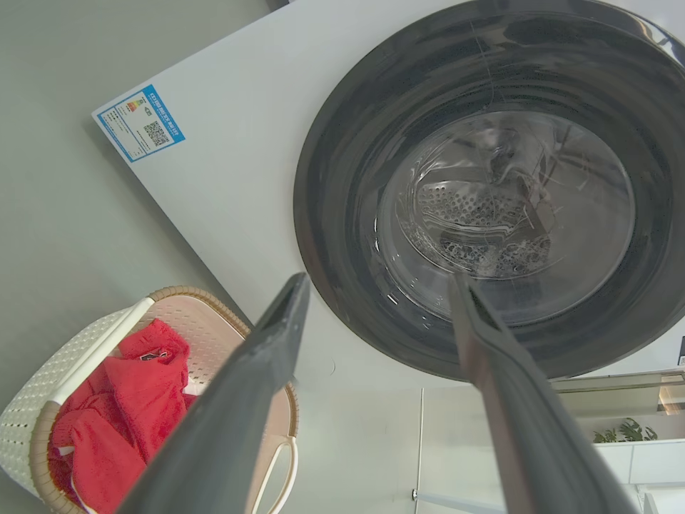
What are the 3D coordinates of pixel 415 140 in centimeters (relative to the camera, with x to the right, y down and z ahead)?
(8.1, -12.8, 38.4)

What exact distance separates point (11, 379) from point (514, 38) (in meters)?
0.594

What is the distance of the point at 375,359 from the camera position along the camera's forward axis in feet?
2.001

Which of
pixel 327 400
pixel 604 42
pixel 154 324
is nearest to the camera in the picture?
pixel 604 42

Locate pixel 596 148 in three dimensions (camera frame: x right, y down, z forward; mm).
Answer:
(254, -110, 326)

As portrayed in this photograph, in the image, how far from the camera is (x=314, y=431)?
82.4cm

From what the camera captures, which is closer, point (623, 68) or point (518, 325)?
point (623, 68)

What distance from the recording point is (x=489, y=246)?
0.468 m

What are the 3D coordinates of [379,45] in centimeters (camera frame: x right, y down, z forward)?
(3.4, -19.5, 32.5)

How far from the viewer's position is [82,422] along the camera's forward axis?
1.146ft

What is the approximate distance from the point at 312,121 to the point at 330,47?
76mm

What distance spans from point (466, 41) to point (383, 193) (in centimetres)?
17.7

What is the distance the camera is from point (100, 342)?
32.6 centimetres

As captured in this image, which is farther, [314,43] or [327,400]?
[327,400]

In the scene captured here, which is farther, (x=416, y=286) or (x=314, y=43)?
(x=416, y=286)

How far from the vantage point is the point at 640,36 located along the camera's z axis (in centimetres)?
25.4

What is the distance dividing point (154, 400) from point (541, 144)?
20.24 inches

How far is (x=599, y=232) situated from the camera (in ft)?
1.254

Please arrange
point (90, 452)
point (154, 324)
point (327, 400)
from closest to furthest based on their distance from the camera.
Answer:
point (90, 452) < point (154, 324) < point (327, 400)

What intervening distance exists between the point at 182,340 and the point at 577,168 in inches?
20.39

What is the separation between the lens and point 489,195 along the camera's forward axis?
1.409 feet

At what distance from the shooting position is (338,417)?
0.921 meters

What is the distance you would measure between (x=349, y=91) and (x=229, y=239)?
0.943 feet
